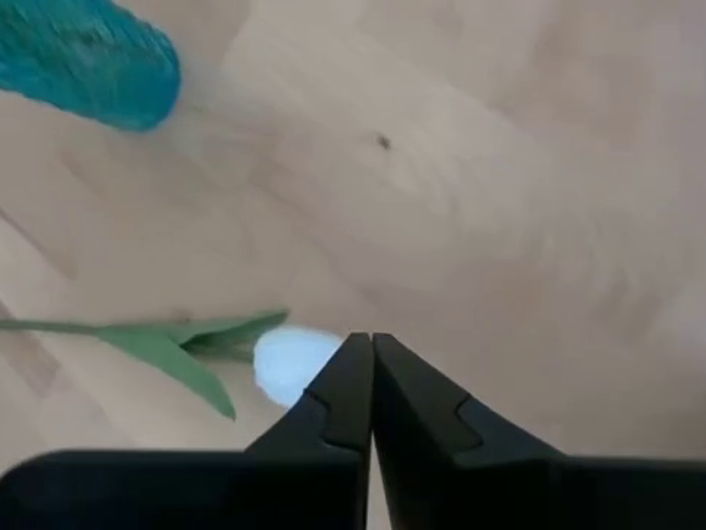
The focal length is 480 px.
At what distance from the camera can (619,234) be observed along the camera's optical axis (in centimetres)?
18.1

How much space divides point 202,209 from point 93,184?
7.2 centimetres

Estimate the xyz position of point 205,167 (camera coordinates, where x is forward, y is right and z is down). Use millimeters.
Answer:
(233, -73, -48)

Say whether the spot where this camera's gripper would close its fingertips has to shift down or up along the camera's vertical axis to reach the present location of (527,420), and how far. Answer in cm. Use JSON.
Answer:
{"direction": "down", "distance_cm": 4.2}

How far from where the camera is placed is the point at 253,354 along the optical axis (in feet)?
0.731

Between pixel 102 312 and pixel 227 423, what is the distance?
0.306 ft

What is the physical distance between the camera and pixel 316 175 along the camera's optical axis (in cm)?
21.6

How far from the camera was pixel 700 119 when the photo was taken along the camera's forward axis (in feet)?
0.569

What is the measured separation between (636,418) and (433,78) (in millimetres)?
154

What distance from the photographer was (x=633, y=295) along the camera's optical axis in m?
0.180

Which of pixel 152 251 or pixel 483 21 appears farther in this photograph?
pixel 152 251

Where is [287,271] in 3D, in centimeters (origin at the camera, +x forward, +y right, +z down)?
(22.1, -3.1, 0.3)

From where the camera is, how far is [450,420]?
67 millimetres

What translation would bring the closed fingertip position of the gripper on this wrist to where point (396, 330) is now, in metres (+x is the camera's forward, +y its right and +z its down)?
(0.097, 0.013, 0.009)

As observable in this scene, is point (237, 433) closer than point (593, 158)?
No

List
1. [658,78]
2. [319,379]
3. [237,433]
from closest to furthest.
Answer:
[319,379], [658,78], [237,433]

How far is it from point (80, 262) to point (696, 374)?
0.950 ft

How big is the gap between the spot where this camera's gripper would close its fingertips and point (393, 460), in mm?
30

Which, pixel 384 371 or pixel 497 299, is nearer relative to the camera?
pixel 384 371

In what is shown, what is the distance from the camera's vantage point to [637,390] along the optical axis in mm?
181

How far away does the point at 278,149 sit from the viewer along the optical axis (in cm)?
22.1

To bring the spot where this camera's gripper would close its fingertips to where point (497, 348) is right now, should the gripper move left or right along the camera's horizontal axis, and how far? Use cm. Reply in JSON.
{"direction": "right", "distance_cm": 5.3}

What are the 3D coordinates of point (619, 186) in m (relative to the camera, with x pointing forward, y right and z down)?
(0.181, 0.099, -0.029)

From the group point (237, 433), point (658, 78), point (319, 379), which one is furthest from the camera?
point (237, 433)

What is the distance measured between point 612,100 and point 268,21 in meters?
0.151

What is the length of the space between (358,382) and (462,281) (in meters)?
0.128

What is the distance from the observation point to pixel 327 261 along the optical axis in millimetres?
215
